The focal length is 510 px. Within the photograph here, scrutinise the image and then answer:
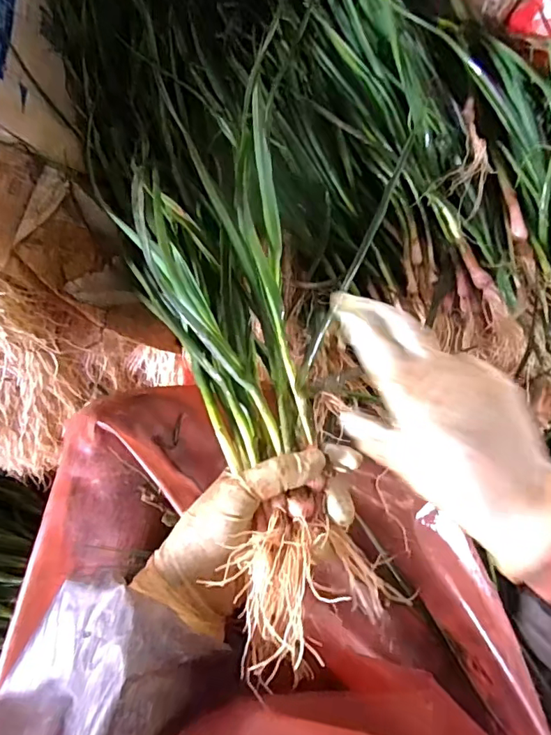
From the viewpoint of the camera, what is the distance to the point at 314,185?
0.479 meters

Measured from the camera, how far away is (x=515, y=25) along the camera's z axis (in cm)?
49.6

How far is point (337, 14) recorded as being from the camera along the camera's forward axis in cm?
49.3

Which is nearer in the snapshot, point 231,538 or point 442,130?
point 231,538

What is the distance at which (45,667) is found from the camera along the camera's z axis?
30.3 cm

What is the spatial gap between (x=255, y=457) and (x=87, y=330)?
285 millimetres

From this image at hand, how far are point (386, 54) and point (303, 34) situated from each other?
0.275ft

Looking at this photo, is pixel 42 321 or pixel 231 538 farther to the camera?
pixel 42 321

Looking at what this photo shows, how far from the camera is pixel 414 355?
289 millimetres

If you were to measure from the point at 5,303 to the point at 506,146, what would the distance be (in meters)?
0.455

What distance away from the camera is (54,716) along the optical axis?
282mm

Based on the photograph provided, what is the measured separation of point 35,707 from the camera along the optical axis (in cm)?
29.4

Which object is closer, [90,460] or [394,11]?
[90,460]

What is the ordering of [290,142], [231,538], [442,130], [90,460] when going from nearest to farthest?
[231,538], [90,460], [442,130], [290,142]

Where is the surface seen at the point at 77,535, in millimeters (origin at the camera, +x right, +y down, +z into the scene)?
(-139, 118, 362)

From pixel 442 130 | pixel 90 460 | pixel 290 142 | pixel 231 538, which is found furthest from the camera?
pixel 290 142

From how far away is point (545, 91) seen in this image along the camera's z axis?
44.1cm

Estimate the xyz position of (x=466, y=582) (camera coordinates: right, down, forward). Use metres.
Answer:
(0.147, 0.165, 0.395)

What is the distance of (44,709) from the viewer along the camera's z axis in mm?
291

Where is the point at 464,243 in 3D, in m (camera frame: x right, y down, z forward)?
(0.165, -0.108, 0.450)

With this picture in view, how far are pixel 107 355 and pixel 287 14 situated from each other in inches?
14.98

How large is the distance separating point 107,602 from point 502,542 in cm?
21.5

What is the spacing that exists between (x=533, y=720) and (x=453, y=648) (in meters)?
0.061
